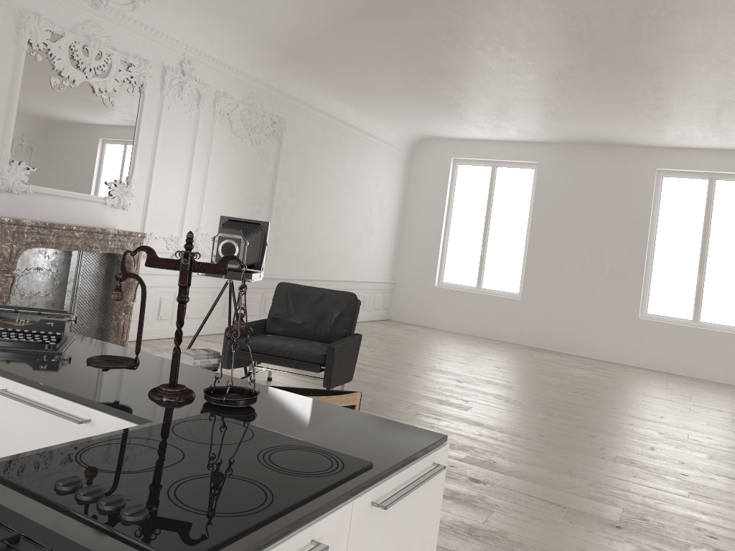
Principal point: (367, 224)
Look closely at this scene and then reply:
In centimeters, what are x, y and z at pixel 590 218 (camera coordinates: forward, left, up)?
(1148, -403, 11)

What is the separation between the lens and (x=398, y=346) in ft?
31.3

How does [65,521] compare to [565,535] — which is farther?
[565,535]

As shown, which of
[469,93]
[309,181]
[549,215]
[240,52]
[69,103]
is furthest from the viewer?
[549,215]

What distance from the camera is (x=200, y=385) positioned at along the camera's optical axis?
202 centimetres

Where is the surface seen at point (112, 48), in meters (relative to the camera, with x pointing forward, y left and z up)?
(6.51, 2.62, 1.81)

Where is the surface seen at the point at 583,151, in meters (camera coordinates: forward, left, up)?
(11.66, -3.96, 1.34)

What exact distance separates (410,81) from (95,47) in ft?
14.0

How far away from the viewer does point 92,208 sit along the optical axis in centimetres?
653

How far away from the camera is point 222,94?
800cm

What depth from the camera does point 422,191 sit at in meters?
13.1

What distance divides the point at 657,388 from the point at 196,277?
644cm

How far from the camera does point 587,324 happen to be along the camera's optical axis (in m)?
11.3

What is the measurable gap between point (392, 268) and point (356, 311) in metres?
7.04

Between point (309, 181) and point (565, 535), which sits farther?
point (309, 181)

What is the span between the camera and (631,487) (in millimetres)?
4374

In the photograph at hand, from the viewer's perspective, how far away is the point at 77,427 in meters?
1.72

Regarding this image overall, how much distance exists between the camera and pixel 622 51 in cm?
671

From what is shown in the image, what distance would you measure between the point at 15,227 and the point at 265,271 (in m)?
4.22

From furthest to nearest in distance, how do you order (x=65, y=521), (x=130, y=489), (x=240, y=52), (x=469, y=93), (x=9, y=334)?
(x=469, y=93)
(x=240, y=52)
(x=9, y=334)
(x=130, y=489)
(x=65, y=521)

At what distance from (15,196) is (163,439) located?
518 cm

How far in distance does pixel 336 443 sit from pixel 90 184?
223 inches

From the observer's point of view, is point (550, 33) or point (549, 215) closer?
point (550, 33)
